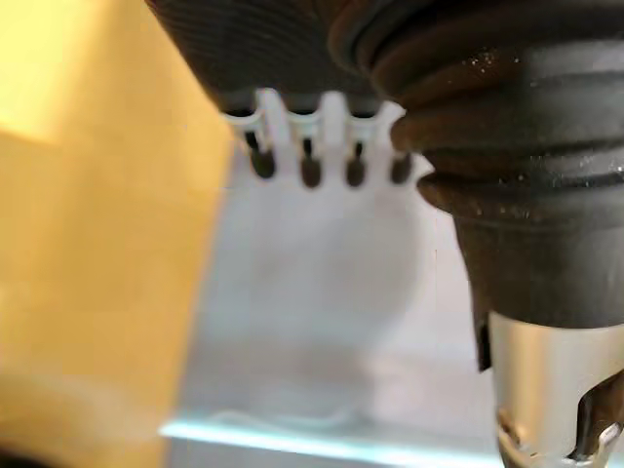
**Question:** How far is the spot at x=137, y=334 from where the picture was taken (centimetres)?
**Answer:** 16.8 centimetres

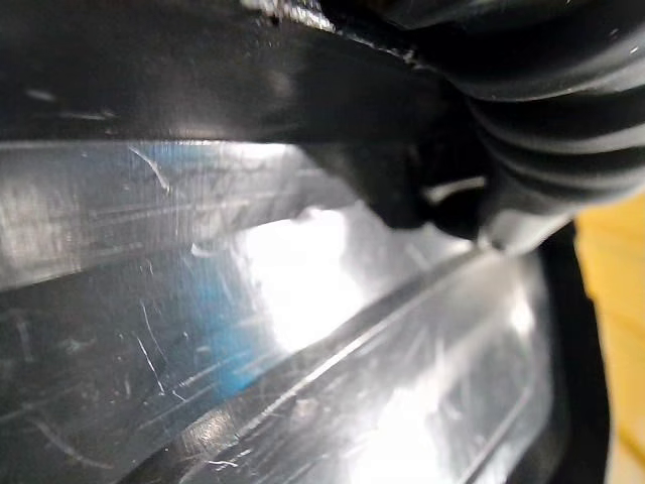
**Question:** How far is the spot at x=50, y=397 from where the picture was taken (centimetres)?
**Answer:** 5.3 centimetres

